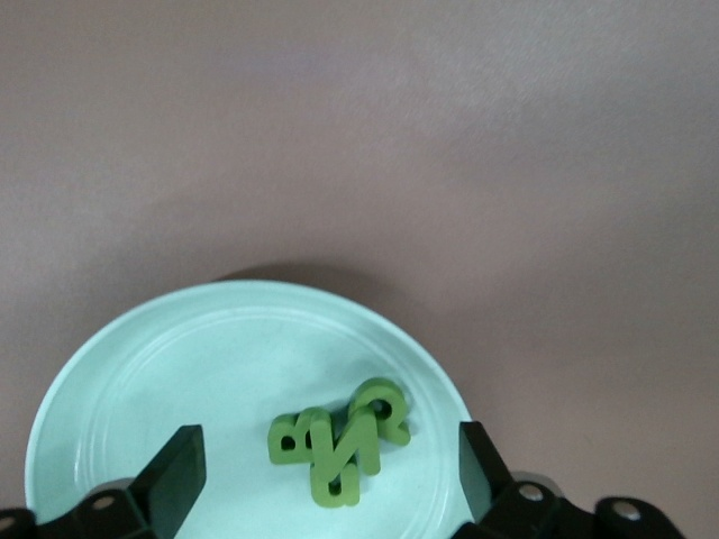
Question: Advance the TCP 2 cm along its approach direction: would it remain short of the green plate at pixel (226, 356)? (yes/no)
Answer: yes

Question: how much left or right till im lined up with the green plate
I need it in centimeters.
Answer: Maybe 5.2 cm left.

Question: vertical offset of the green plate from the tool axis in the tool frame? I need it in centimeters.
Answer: Just 1.5 cm up.

